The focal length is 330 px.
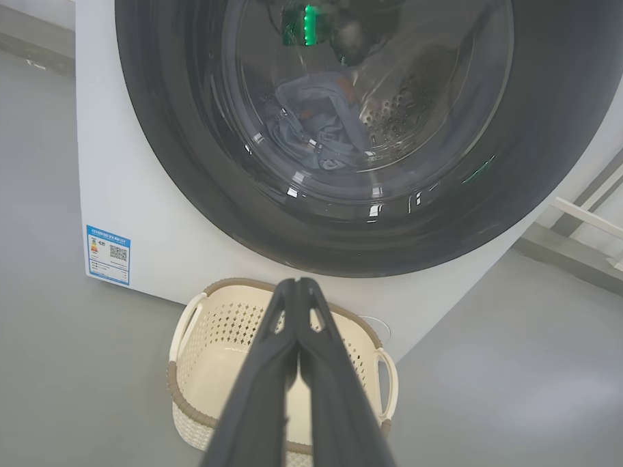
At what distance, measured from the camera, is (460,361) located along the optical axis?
30.73 inches

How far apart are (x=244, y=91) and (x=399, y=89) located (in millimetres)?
195

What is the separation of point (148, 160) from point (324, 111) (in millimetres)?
247

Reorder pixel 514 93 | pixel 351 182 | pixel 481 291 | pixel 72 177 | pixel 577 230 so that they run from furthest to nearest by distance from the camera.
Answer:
pixel 577 230 > pixel 481 291 > pixel 72 177 > pixel 351 182 > pixel 514 93

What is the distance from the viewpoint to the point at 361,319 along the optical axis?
0.56 meters

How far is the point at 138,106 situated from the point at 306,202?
0.22 m

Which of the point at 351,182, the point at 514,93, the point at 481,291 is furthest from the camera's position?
the point at 481,291

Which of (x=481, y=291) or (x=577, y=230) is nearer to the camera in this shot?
(x=481, y=291)

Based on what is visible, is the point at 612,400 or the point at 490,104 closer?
the point at 490,104

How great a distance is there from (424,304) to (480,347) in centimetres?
42.5

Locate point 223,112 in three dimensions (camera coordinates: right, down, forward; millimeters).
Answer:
(-102, -140, 393)

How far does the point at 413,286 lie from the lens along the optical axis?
53.6 cm

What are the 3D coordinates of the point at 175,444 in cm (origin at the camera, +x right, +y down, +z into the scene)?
(-18.6, 29.0, 43.4)

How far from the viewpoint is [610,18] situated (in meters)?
0.29

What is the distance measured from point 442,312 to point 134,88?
551mm

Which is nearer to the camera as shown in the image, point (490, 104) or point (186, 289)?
point (490, 104)

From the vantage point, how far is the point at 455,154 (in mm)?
410

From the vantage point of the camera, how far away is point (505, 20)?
0.34m

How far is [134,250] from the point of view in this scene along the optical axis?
526 millimetres

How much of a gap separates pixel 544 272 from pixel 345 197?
1363mm

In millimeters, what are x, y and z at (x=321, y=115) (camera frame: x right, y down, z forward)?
(16, -167, 482)

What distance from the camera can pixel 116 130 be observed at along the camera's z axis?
1.366 ft

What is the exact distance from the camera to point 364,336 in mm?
549
